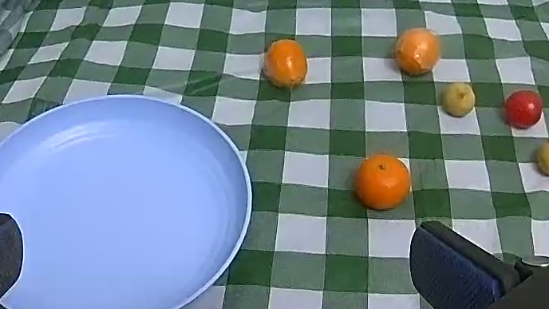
Input: What distance is the tomato near (525, 104) from the camera at? Measure in metres.
Output: 0.429 m.
Input: The orange near (383, 183) less wide than 0.021 m?
Output: No.
